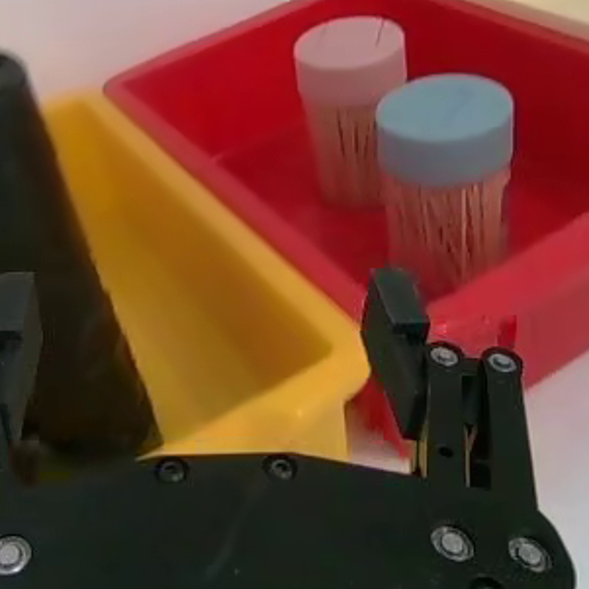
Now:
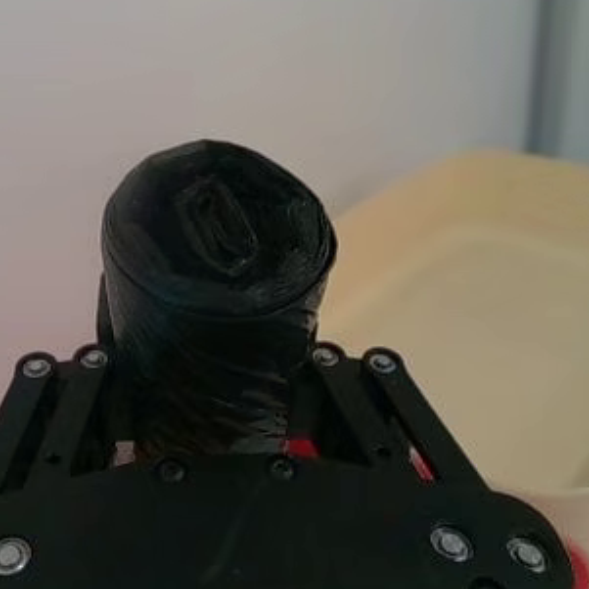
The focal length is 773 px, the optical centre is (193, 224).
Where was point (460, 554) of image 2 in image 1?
on the gripper
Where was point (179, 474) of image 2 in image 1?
on the gripper
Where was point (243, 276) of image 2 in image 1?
moved
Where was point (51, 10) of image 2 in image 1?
out of view
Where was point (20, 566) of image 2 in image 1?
on the gripper
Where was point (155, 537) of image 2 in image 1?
on the gripper
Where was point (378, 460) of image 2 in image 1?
on the gripper
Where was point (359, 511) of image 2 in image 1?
on the gripper
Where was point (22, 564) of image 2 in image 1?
on the gripper
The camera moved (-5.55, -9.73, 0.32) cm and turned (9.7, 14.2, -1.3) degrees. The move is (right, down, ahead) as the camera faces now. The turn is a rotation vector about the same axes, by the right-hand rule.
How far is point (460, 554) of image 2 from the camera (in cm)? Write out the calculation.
In image 1: it moves with the camera, so can't triangulate
Depth by eye ≈ 10.5 cm
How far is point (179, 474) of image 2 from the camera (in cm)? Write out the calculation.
In image 1: it moves with the camera, so can't triangulate
Depth by eye ≈ 11.9 cm
